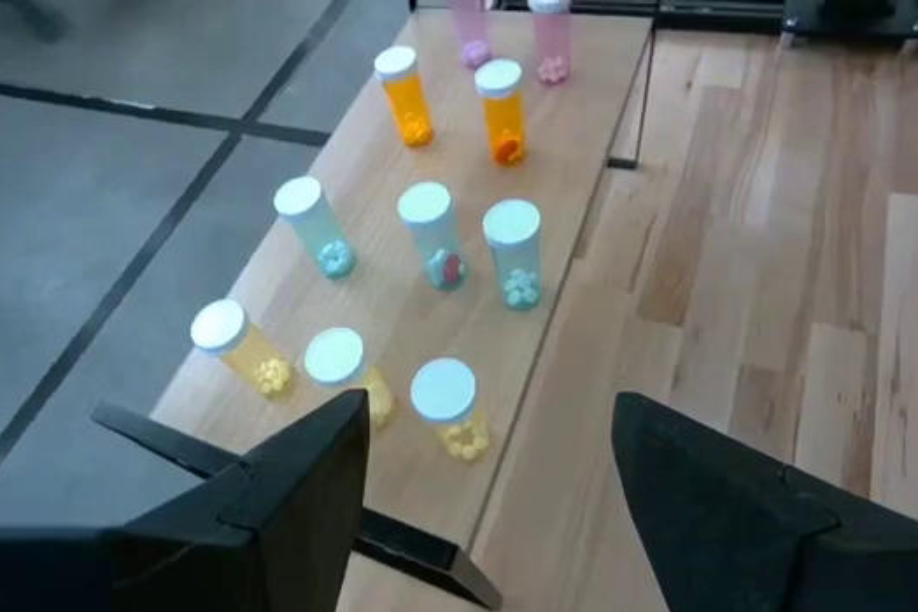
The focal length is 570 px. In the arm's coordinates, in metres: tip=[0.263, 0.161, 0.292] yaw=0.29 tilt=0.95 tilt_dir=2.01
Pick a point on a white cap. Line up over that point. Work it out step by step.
White cap: pixel (444, 384)
Spot straight below the gripper: (566, 611)
Error right in the image ≈ -0.034 m
Error up in the image ≈ 0.059 m
Image right, in the arm's axes = (cos(yaw), sin(yaw)) = (cos(0.29), sin(0.29)) = (0.958, 0.286)
Image up, in the arm's axes = (-sin(yaw), cos(yaw)) = (-0.286, 0.958)
Move = error right × image right + error up × image up = -0.034 × (0.958, 0.286) + 0.059 × (-0.286, 0.958) = (-0.049, 0.047) m
Goal = tip + move = (0.263, 0.161) + (-0.049, 0.047) = (0.214, 0.208) m
Length of the move = √((-0.049)² + 0.047²) = 0.068 m
Lined up to begin with (within 0.02 m)? 0.068 ≥ 0.02, so no
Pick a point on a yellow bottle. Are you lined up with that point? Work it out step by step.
Yellow bottle: pixel (395, 64)
Spot straight below the gripper: (566, 611)
Error right in the image ≈ -0.064 m
Error up in the image ≈ 0.279 m
Image right, in the arm's axes = (cos(yaw), sin(yaw)) = (cos(0.29), sin(0.29)) = (0.958, 0.286)
Image up, in the arm's axes = (-sin(yaw), cos(yaw)) = (-0.286, 0.958)
Move = error right × image right + error up × image up = -0.064 × (0.958, 0.286) + 0.279 × (-0.286, 0.958) = (-0.141, 0.249) m
Goal = tip + move = (0.263, 0.161) + (-0.141, 0.249) = (0.122, 0.410) m
Length of the move = √((-0.141)² + 0.249²) = 0.286 m
Lined up (within 0.02 m)? 0.286 ≥ 0.02, so no
